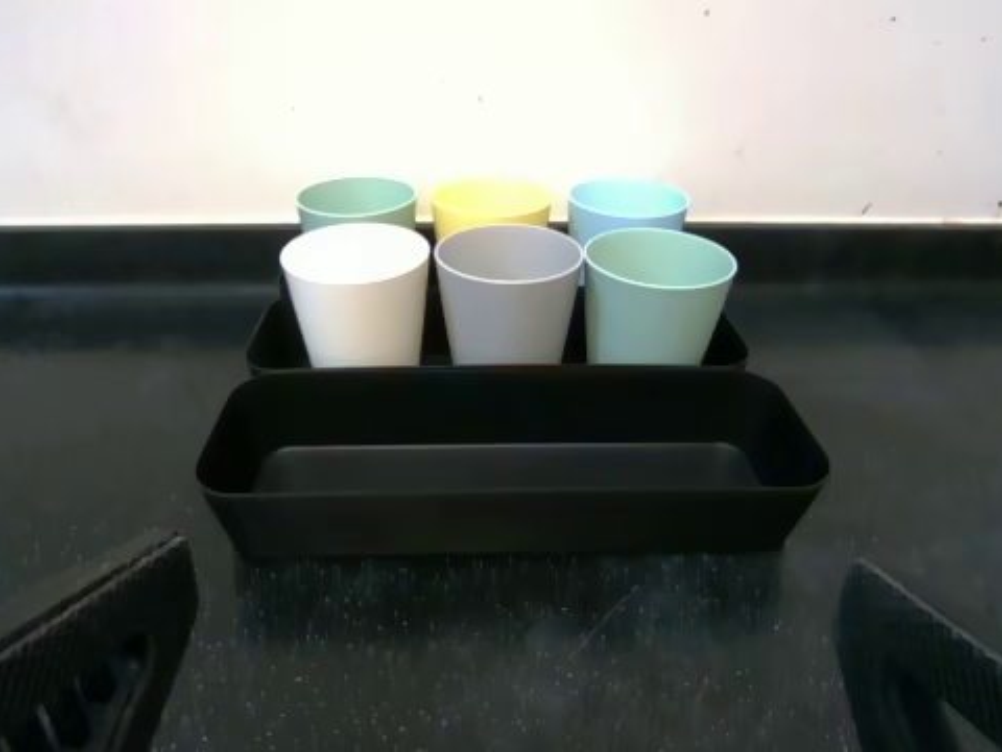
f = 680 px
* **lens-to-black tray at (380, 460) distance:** 341 mm.
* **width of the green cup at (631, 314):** 66 mm.
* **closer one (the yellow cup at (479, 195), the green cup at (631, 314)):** The green cup.
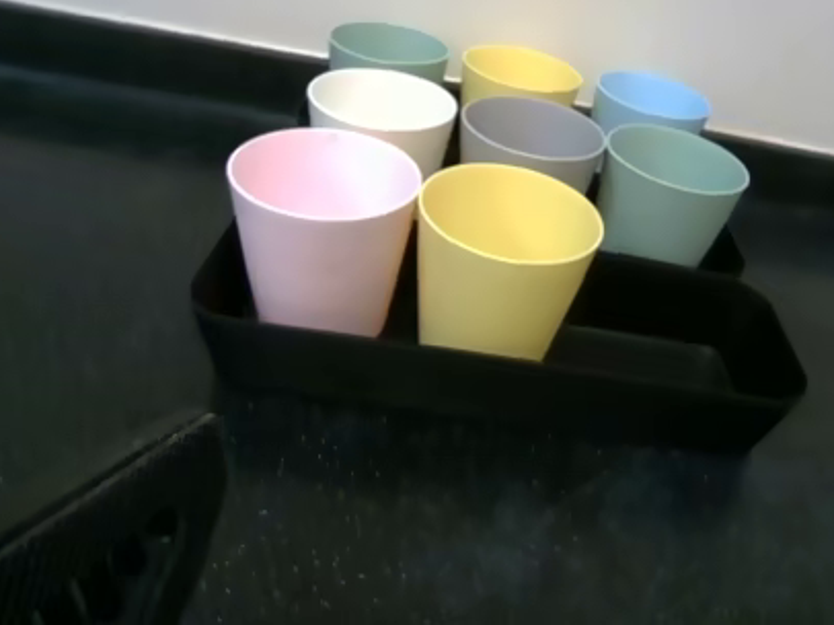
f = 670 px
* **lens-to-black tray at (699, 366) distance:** 344 mm.
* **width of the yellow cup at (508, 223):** 62 mm.
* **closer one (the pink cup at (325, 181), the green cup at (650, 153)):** The pink cup.
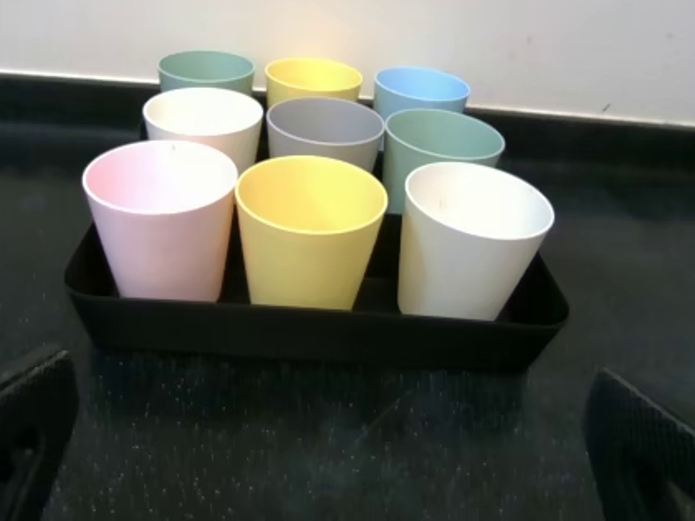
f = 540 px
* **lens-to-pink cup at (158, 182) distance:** 304 mm.
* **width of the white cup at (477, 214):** 64 mm.
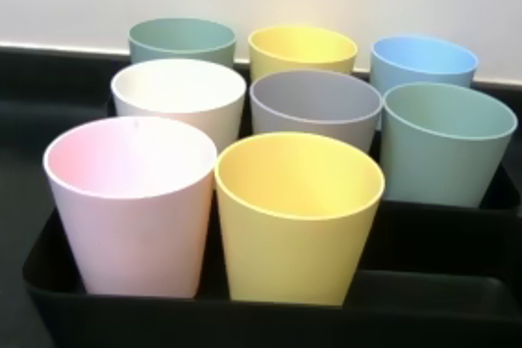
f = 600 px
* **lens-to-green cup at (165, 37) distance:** 429 mm.
